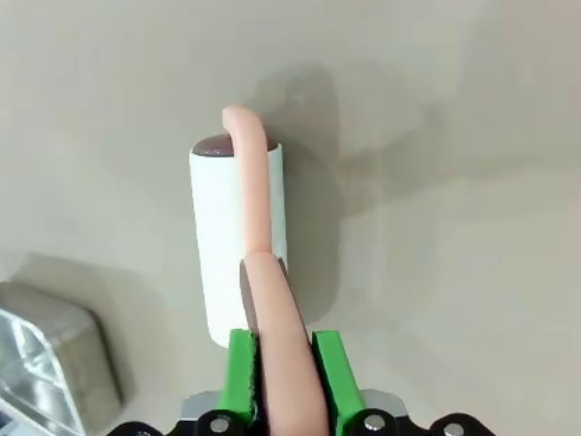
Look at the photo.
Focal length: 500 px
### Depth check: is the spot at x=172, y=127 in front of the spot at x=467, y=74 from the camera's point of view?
Nope.

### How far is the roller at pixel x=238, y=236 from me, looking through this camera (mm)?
Roughly 213 mm.

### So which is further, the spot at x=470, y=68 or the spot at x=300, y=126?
The spot at x=300, y=126.

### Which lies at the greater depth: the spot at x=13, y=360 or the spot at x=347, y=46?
The spot at x=13, y=360.

